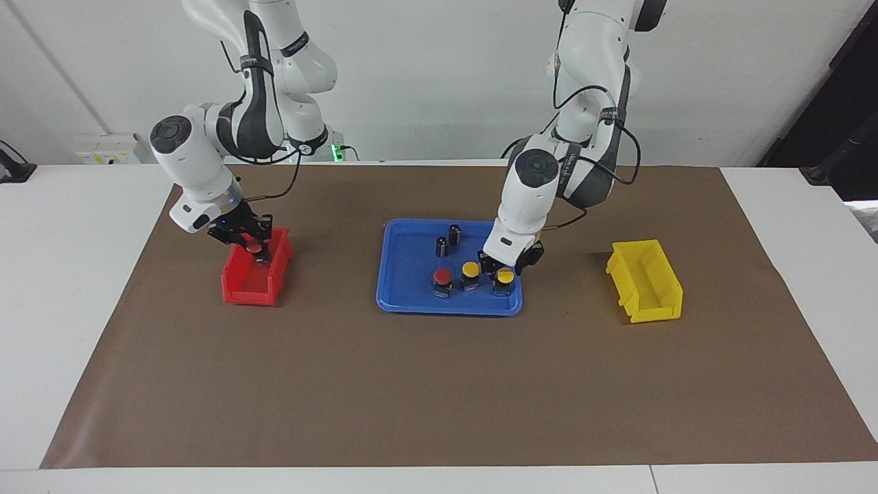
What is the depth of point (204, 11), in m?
0.725
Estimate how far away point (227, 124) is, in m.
0.733
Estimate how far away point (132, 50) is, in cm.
155.7
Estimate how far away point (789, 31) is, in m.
1.603
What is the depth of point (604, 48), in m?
0.715
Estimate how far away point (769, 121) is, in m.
1.943
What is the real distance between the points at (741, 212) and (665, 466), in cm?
75.9
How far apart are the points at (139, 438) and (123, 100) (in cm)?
152.0
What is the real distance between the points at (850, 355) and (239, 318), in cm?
136.5
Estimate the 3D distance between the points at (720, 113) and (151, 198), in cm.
224.1
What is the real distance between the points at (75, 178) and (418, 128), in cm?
122.5
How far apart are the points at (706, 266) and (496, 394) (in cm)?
63.7
